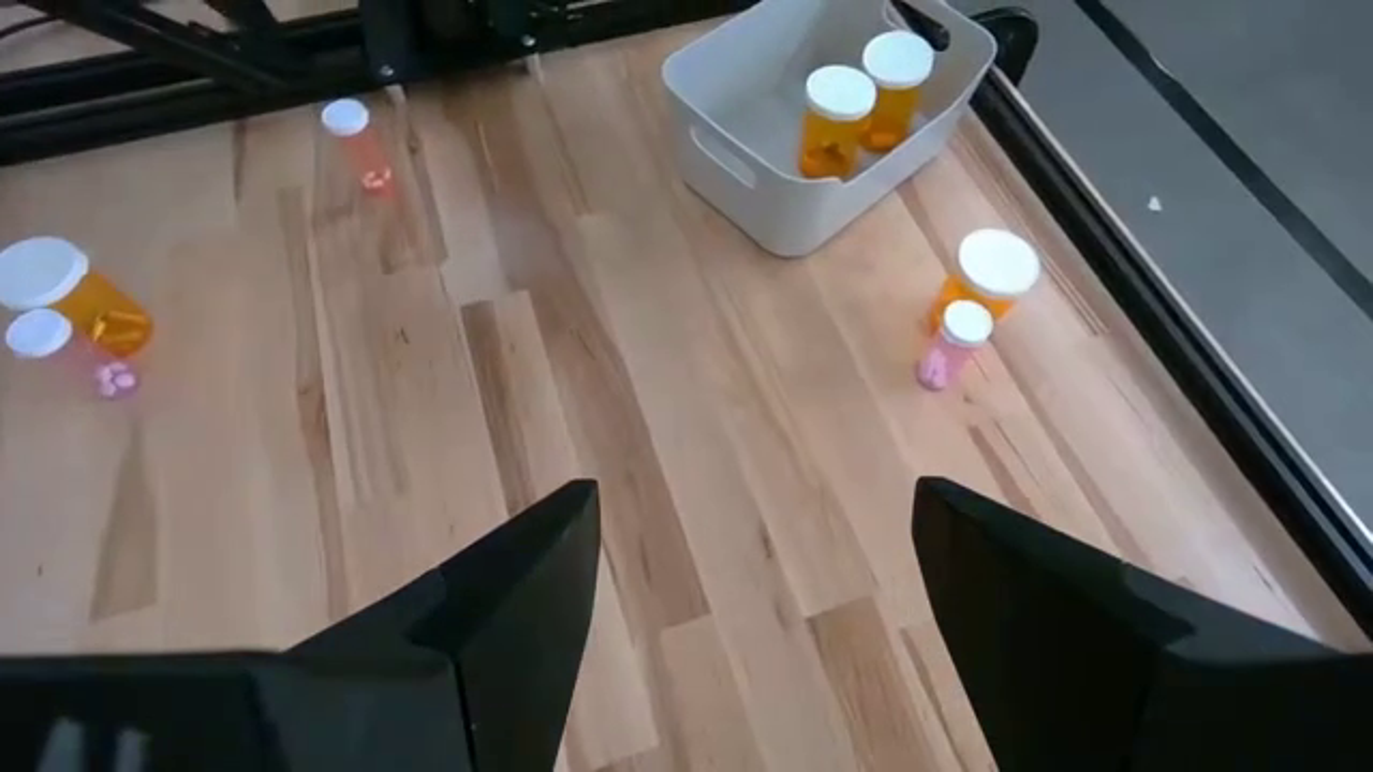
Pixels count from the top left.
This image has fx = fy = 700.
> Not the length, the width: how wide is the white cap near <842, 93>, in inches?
1.7 inches
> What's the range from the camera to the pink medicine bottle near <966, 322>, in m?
0.374 meters
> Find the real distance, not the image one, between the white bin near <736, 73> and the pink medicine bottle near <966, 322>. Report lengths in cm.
24.4 centimeters
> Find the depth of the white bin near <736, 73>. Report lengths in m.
0.482 meters
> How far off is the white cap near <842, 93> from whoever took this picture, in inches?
17.3 inches
